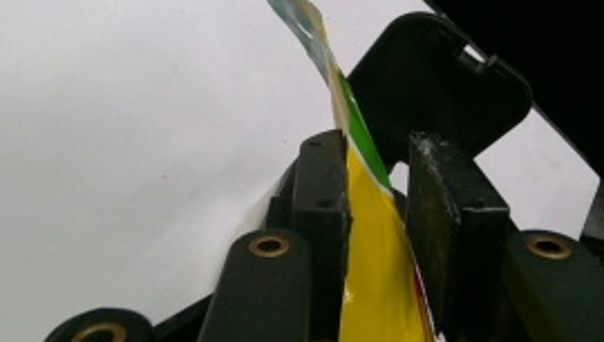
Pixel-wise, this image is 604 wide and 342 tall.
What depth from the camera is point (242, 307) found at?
0.207 ft

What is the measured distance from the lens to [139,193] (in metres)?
0.28

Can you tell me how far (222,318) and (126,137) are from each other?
24.9 centimetres

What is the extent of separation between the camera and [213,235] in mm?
286

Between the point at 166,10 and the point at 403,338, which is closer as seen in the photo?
the point at 403,338

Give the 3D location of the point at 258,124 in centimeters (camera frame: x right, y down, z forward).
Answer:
(-2.9, -3.2, 33.0)

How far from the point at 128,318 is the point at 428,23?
169mm

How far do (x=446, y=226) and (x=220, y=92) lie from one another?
265 millimetres

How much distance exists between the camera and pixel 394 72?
21.4 centimetres

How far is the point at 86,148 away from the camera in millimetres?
278

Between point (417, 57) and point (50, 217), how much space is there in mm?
199

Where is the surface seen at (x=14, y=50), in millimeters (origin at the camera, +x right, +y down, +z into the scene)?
(-164, -69, 284)

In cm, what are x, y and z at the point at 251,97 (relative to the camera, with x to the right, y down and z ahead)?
(-3.4, -5.1, 33.7)

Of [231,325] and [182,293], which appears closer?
[231,325]

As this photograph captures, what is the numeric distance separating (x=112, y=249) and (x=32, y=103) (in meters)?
0.09

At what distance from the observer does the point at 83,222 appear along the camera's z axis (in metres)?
0.26

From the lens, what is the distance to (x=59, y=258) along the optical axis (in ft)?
0.82

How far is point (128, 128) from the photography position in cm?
29.2

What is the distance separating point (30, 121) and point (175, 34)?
0.11 m

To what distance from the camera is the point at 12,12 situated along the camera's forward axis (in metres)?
0.29

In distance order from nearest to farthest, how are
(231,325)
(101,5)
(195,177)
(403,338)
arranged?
(231,325) → (403,338) → (195,177) → (101,5)

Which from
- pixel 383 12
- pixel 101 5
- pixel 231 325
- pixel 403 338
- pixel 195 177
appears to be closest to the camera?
pixel 231 325

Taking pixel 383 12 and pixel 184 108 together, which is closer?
pixel 184 108
